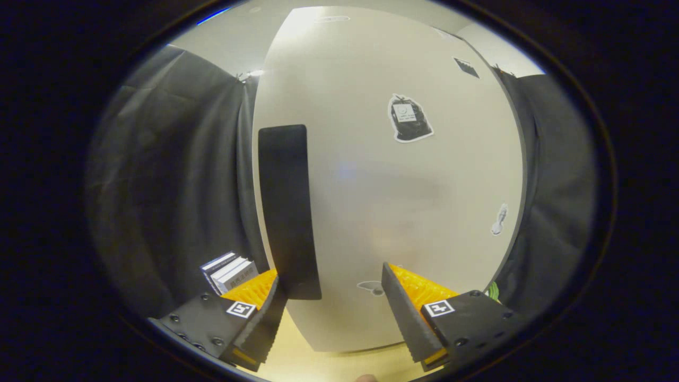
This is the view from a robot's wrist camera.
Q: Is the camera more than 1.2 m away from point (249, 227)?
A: Nope.
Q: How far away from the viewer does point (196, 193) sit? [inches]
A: ~18.9 in.
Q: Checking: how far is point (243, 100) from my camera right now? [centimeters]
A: ~62.1 cm.
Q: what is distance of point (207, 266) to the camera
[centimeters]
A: ~31.6 cm.
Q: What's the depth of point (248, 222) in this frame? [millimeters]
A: ~639 mm.
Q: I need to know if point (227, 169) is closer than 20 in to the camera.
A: Nope.
